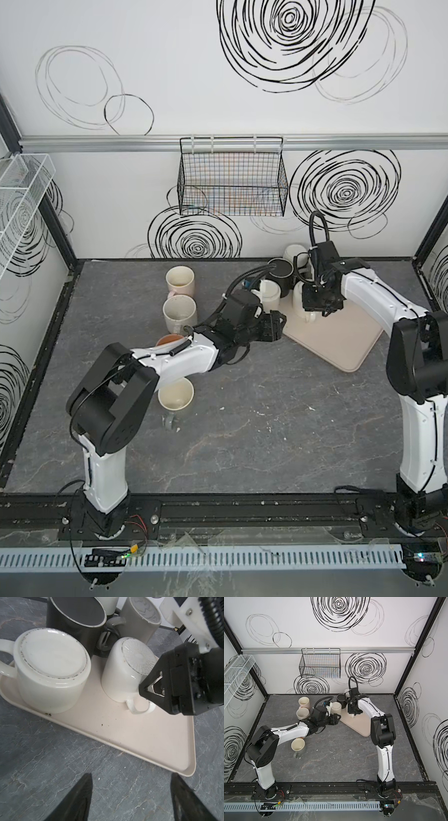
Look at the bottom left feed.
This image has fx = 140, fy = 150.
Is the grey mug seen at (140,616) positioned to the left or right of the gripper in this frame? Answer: Right.
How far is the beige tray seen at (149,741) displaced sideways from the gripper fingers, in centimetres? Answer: Right: 3.9 cm.
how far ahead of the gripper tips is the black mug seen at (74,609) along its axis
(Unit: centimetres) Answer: Around 15.8 cm.
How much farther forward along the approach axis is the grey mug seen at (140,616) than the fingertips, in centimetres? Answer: Around 21.0 cm.
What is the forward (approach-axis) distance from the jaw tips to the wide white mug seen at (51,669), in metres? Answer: Around 0.090 m.
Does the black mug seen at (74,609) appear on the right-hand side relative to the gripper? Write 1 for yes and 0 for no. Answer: 0
